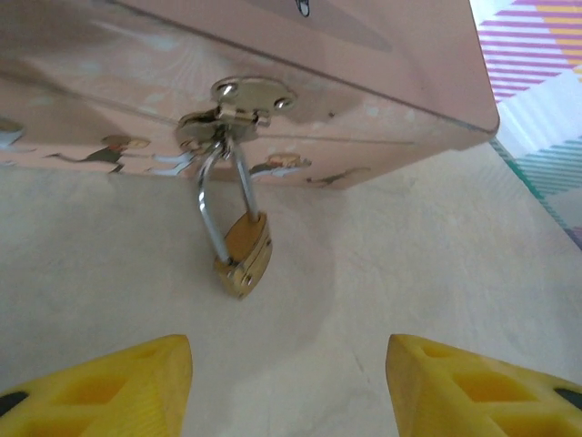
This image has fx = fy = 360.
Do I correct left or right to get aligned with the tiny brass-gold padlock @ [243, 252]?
Pretty sure it's left.
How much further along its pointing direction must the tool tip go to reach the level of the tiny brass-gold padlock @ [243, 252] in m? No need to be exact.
0.05m forward.
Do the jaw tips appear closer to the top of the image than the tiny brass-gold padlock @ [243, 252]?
No.
